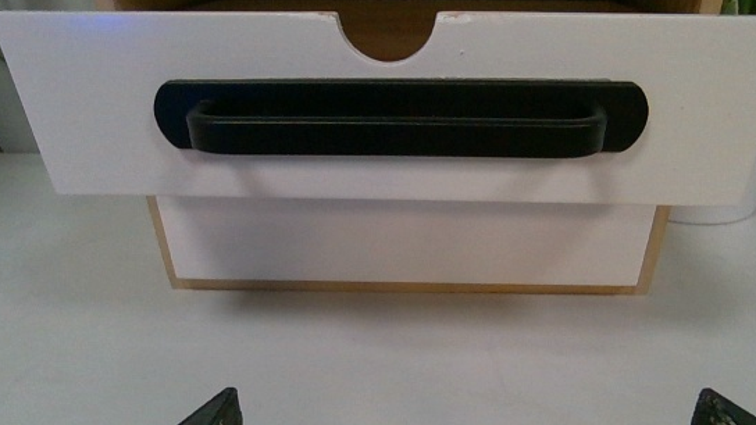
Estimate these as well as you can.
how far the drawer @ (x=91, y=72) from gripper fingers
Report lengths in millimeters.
221 mm

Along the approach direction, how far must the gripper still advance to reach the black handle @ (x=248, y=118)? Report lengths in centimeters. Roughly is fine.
14 cm

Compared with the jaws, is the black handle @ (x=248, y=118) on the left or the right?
Left

